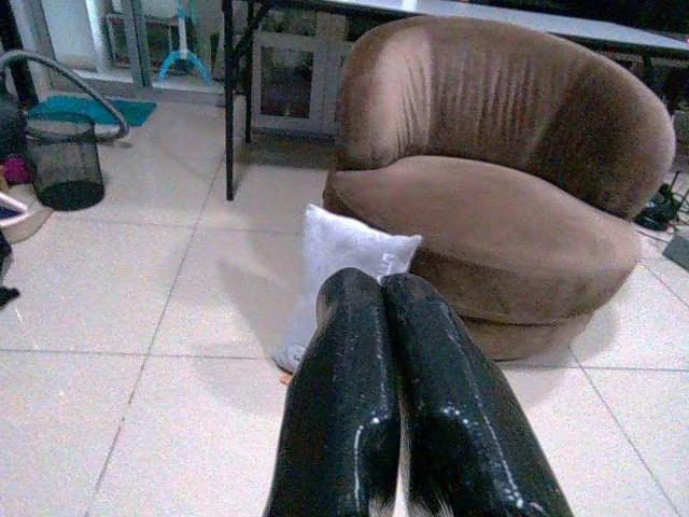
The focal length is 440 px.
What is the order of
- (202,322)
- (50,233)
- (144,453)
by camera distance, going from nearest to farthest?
(144,453) → (202,322) → (50,233)

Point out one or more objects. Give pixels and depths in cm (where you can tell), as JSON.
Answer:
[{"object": "pillow", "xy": [345, 243], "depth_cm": 87.3}, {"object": "sofa", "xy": [506, 163]}]

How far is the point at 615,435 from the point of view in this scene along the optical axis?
98.4 cm

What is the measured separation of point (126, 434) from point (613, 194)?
1212 millimetres

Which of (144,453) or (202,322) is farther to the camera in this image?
(202,322)

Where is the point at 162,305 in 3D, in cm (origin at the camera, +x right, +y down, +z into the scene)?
(-47.6, 12.8, 112.2)

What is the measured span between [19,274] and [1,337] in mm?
232

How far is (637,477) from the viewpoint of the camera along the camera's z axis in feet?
2.99

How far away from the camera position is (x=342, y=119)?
40.25 inches

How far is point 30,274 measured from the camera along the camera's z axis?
1153 millimetres

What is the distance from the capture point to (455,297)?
940 mm

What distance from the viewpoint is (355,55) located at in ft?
3.43

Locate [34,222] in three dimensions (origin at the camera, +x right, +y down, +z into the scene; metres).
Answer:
(-0.925, -0.098, 1.290)

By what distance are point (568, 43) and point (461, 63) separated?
304 mm

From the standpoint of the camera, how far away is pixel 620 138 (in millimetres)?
1049

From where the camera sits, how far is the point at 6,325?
1014 mm

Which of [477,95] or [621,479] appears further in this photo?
[477,95]

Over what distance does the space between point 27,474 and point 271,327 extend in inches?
21.23
